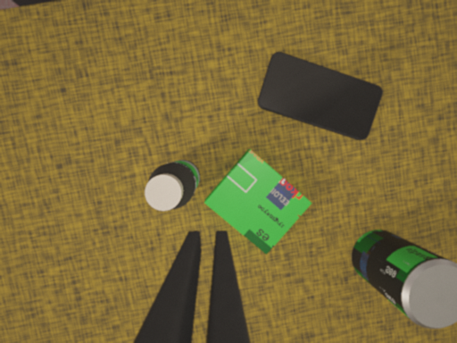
### The can: still ahead of the fingertips after they advance 50 millimetres in the direction they face? Reply YES or NO.
YES

### left shift needed to align gripper with the bottle? Reply YES or NO.
YES

### Does the phone lie closer than 600 millimetres to the tips of the claw? Reply YES or NO.
YES

### from the fingertips, is the box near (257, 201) under 500 millimetres away
Reply YES or NO.
YES

### Measured only along the gripper's pointing direction, how far away from the fingertips is the bottle, in mm?
101 millimetres

### How far past the fingertips, in the pointing direction, is pixel (192, 210), in mm?
209 millimetres

